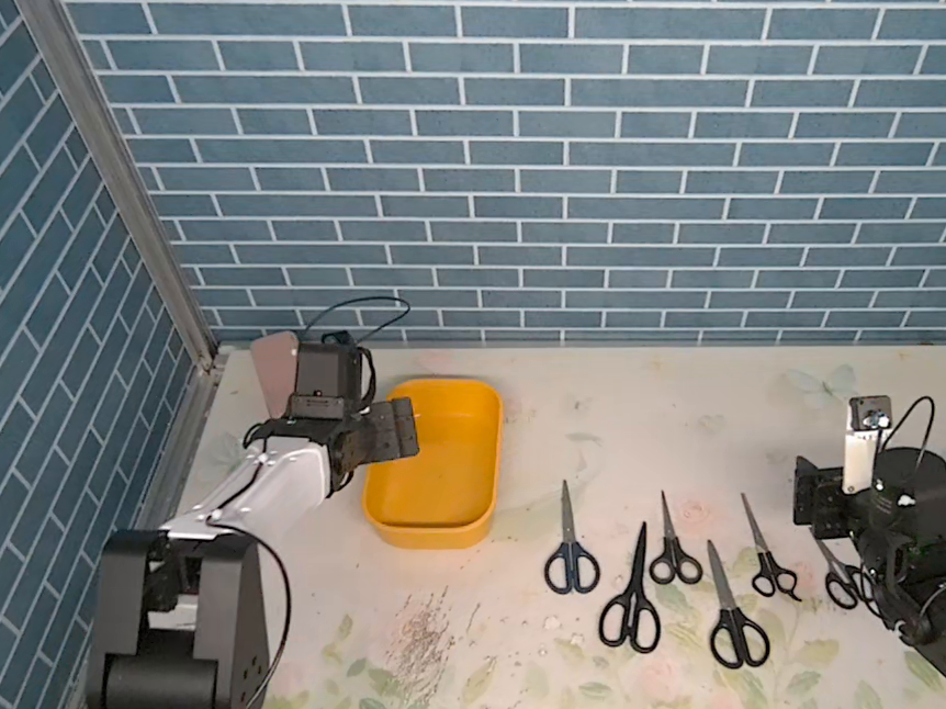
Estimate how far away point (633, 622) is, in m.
0.943
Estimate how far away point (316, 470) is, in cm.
67.9
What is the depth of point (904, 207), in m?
1.091
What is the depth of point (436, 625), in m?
0.942
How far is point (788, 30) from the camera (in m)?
0.898
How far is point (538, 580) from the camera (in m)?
0.981
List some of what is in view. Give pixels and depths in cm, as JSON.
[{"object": "large black scissors", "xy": [632, 617], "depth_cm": 94.8}, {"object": "black scissors", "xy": [738, 641], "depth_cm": 93.0}, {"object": "dark blue handled scissors", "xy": [571, 567], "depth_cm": 99.1}]
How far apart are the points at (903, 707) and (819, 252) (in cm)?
60.4
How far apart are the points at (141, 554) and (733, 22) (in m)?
0.790
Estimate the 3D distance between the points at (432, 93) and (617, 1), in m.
0.236
